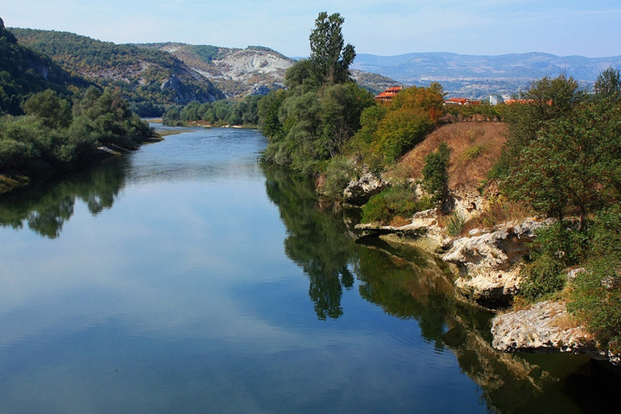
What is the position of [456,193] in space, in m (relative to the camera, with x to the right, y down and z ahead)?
(6.84, -0.62, 26.69)

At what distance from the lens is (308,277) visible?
24049 millimetres

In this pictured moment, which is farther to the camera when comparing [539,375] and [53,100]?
[53,100]

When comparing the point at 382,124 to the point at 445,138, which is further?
the point at 382,124

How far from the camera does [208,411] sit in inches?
543

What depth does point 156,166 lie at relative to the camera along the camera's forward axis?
5764 cm

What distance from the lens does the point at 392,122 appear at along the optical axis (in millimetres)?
36215

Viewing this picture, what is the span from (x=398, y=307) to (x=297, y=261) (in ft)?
22.6

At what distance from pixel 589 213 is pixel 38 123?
53546 millimetres

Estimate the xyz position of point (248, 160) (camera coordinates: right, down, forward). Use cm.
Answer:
(-690, -515, 6278)

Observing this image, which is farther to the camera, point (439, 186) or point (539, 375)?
point (439, 186)

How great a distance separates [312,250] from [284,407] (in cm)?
1447

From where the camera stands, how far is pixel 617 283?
485 inches

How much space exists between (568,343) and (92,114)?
7336cm

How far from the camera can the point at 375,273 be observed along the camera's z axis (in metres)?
24.4

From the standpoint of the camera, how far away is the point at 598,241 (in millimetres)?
13650

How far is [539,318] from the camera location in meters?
13.9

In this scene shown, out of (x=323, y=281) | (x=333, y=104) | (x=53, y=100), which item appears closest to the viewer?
(x=323, y=281)

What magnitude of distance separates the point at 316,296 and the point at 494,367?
25.5 ft

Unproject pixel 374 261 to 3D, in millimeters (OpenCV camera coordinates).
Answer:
(2924, 2503, 26027)

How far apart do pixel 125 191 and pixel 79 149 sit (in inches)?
776

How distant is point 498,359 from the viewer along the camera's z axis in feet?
54.3

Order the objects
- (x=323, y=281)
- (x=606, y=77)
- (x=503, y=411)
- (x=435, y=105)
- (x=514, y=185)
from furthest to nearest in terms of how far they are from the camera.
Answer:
(x=435, y=105), (x=606, y=77), (x=323, y=281), (x=514, y=185), (x=503, y=411)
